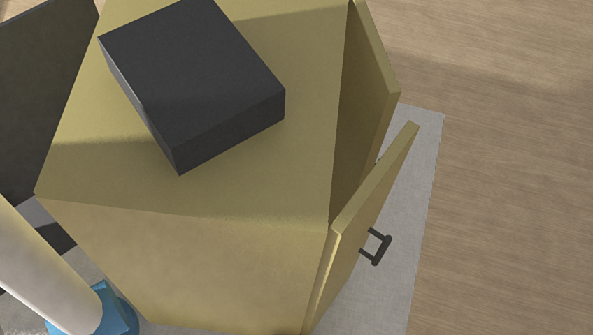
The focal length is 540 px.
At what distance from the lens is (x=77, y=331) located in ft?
2.69

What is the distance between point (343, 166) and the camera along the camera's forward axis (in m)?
0.85

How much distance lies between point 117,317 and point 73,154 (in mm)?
424

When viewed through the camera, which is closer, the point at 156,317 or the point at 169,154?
the point at 169,154

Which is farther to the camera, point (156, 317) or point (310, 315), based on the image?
point (156, 317)

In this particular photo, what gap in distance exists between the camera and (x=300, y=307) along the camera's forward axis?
0.76m

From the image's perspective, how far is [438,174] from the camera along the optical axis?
1.86m

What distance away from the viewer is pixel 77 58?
2.691 ft

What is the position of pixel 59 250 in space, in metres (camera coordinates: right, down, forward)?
(-0.457, 0.160, 1.041)

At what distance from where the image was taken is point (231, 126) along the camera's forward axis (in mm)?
505

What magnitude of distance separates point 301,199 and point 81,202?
0.20 metres

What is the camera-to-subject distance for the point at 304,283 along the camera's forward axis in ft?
2.14

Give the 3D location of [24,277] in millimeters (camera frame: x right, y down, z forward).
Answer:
(-319, 129, 635)

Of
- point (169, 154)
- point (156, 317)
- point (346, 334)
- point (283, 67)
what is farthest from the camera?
point (346, 334)

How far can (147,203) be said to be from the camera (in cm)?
50.6

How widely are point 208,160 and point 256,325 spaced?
467 mm

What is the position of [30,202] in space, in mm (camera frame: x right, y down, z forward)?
(-534, 69, 1084)

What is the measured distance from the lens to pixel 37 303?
69.7 cm

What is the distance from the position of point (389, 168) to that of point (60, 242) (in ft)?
2.51

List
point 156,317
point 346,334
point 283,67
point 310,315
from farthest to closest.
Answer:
point 346,334, point 156,317, point 310,315, point 283,67

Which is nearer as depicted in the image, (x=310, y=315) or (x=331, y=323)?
(x=310, y=315)

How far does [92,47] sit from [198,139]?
0.20 m

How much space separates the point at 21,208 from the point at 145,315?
362 mm
